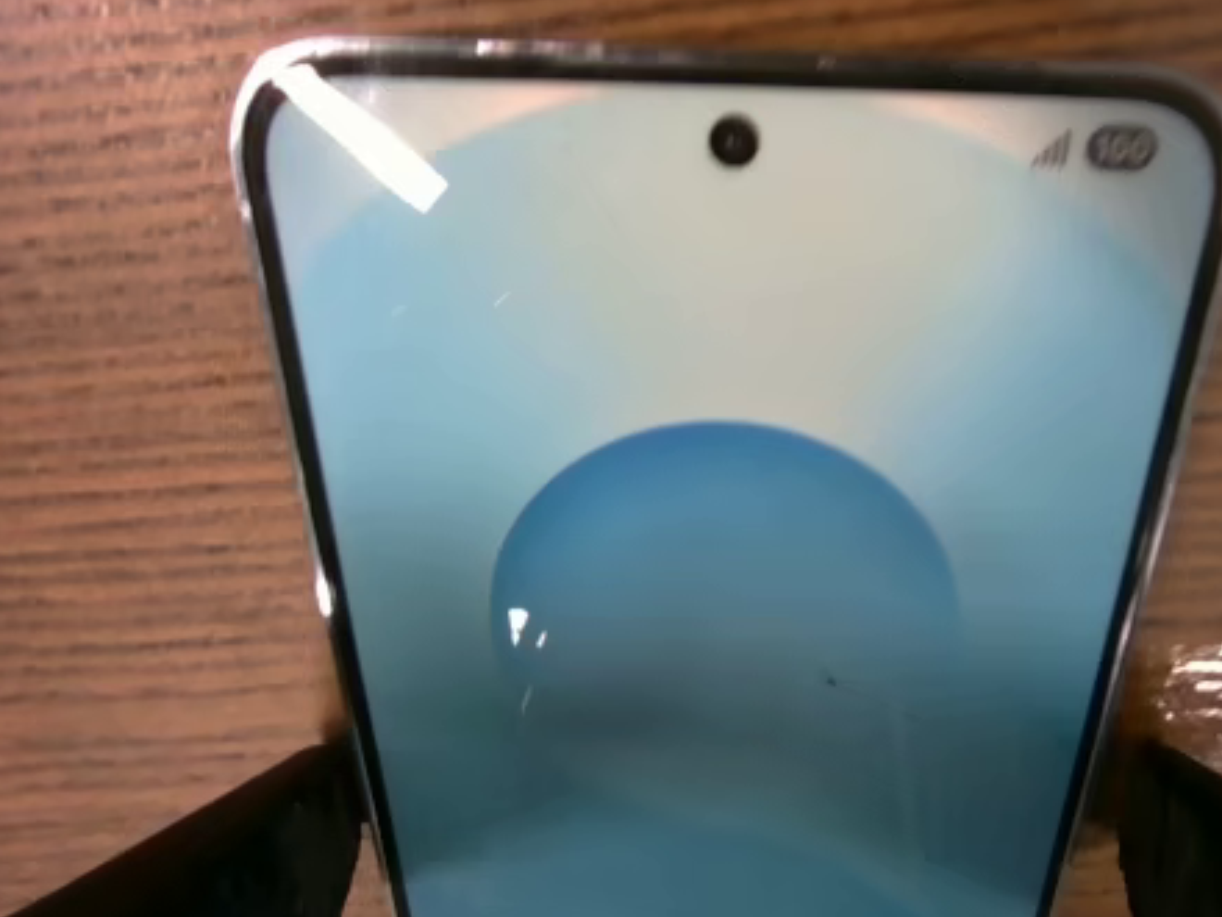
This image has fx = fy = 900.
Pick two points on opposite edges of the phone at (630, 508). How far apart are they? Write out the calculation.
Actual size ≈ 7.8 cm
Endpoints: (307, 502), (1159, 520)
Size in pixels = √((1159 − 307)² + (520 − 502)²) = 852 px
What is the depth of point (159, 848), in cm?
6.9
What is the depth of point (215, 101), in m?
0.070
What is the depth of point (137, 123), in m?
0.071
